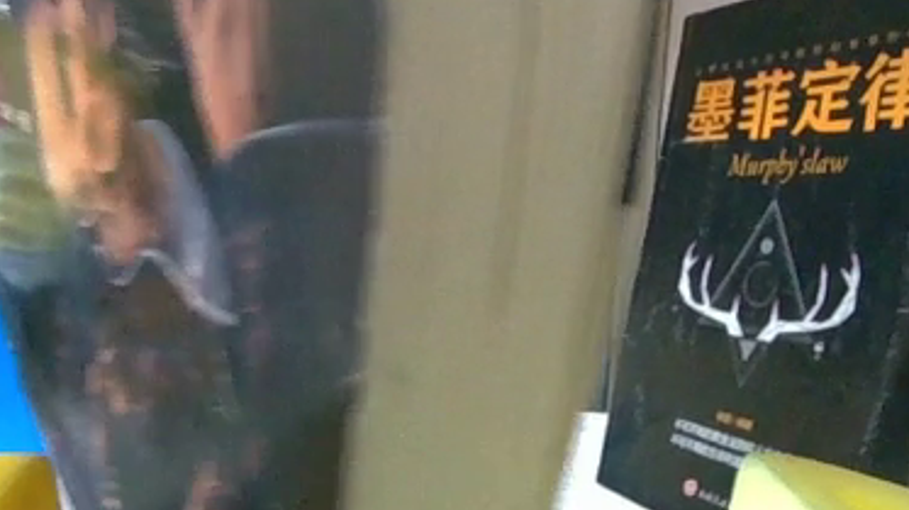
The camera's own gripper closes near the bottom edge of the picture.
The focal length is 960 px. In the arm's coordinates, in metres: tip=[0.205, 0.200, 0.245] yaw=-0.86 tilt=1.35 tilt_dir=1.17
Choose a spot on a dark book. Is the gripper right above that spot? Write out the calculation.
Dark book: pixel (807, 274)
Going straight down, the gripper lands: right of the image
Offset right in the image ≈ -0.113 m
Offset up in the image ≈ 0.130 m
Image right, in the arm's axes = (cos(yaw), sin(yaw)) = (cos(-0.86), sin(-0.86)) = (0.652, -0.758)
Image up, in the arm's axes = (-sin(yaw), cos(yaw)) = (0.758, 0.652)
Move = offset right × image right + offset up × image up = -0.113 × (0.652, -0.758) + 0.130 × (0.758, 0.652) = (0.025, 0.170) m
Goal = tip + move = (0.205, 0.200) + (0.025, 0.170) = (0.230, 0.370) m
Length of the move = √(0.025² + 0.170²) = 0.172 m
Lined up (within 0.02 m)? 0.172 ≥ 0.02, so no
